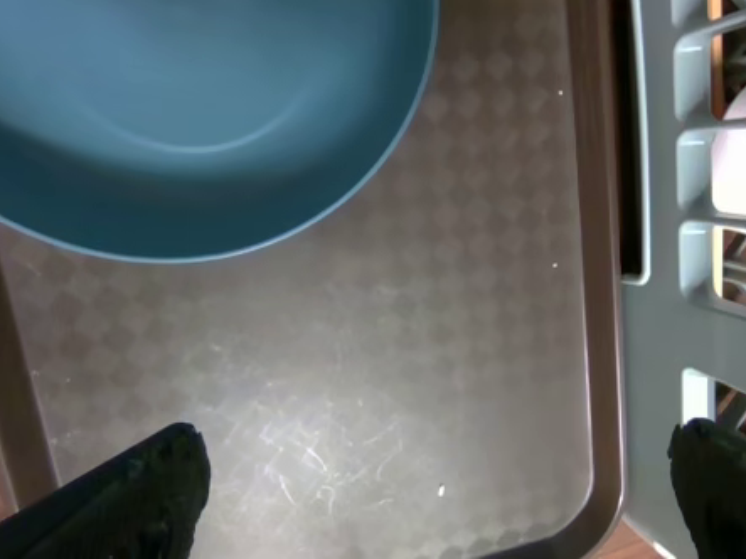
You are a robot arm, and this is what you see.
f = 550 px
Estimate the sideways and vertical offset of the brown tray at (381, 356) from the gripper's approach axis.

Left by 2.7 cm and down by 9.7 cm

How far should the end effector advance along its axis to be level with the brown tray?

15.8 cm

